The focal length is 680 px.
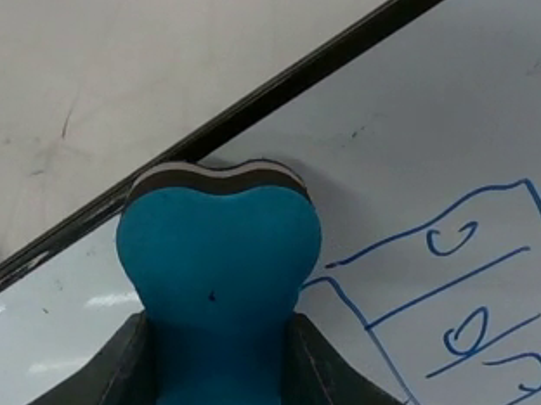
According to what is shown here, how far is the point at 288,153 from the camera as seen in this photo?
163mm

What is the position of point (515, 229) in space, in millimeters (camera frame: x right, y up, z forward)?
(62, -7, 174)

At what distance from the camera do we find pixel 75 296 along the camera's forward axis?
0.174 metres

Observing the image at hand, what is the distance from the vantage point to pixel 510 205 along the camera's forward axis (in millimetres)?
172

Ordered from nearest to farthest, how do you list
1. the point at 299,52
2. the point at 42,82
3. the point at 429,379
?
the point at 429,379 → the point at 299,52 → the point at 42,82

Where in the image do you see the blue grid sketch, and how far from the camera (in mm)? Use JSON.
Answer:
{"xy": [456, 303], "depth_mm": 182}

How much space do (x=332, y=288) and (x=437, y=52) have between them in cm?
6.4

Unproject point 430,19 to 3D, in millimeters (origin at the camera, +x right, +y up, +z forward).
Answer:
(35, 39, 152)

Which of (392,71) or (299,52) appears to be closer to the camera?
(392,71)

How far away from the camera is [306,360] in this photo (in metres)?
0.111

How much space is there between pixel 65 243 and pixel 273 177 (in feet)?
0.222

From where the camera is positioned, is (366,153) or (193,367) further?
(366,153)

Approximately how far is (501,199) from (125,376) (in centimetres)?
10.9

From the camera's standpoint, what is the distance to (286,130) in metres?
0.160

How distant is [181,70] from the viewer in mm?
342

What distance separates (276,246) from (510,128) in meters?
0.070

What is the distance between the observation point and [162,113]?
0.341m

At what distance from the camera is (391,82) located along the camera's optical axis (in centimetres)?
15.8
